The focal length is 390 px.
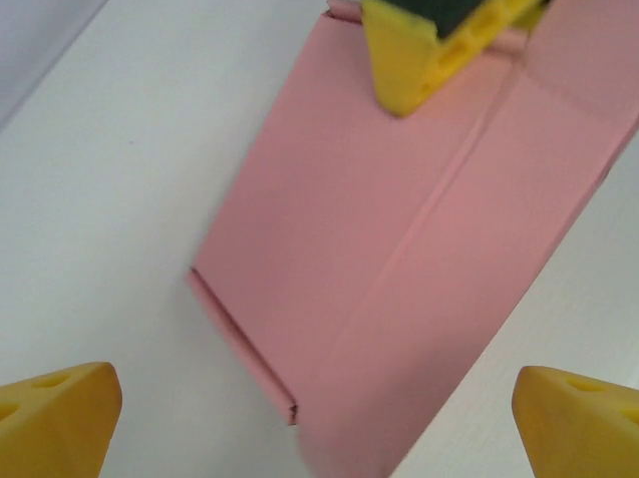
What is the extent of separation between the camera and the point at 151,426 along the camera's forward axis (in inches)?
9.63

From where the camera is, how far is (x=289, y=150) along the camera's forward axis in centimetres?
18.8

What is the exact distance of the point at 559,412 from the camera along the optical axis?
0.074 m

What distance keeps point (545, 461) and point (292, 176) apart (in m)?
0.141

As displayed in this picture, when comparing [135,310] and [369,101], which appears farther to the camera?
[135,310]

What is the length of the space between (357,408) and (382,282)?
47 millimetres

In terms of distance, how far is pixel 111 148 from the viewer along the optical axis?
0.337 meters

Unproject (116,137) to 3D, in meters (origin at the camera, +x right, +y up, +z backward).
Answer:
(-0.177, 0.088, -0.339)

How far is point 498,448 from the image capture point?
0.194 metres

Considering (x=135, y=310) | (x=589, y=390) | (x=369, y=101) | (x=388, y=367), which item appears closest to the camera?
(x=589, y=390)

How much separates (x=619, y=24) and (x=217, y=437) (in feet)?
0.863

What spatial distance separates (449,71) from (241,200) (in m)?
0.115

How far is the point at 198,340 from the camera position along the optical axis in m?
0.257

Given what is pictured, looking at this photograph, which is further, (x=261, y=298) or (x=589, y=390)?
(x=261, y=298)

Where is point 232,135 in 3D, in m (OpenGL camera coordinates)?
(-0.069, 0.082, -0.310)

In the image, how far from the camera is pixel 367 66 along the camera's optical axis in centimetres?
16.9

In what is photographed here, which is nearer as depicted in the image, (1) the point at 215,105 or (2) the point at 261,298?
(2) the point at 261,298

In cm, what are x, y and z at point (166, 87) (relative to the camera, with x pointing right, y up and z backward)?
(-13.6, 13.4, -34.6)

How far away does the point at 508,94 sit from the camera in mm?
132

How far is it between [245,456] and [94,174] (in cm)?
25.6

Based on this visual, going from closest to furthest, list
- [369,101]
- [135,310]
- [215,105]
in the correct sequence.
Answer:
[369,101], [135,310], [215,105]

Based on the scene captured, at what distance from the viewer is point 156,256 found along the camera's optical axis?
0.288 m

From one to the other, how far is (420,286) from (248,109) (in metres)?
0.233
